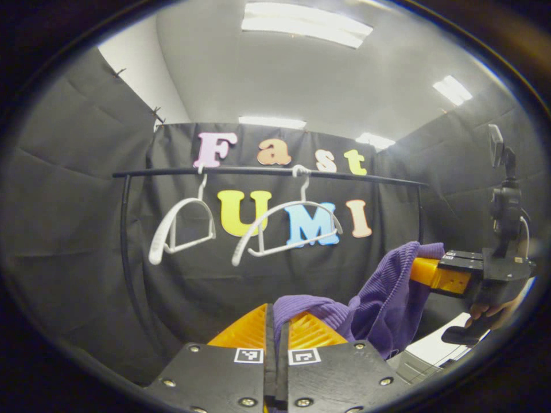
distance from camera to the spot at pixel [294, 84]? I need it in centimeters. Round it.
Depth: 186 centimeters.
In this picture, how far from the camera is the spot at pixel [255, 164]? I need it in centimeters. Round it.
121 centimeters from the camera.
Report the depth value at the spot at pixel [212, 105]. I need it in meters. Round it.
It's roughly 2.24 meters from the lens.
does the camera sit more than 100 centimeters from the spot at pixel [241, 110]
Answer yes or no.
yes
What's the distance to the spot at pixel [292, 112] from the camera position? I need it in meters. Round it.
Its depth is about 2.56 meters.
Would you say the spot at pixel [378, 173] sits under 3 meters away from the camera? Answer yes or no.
yes
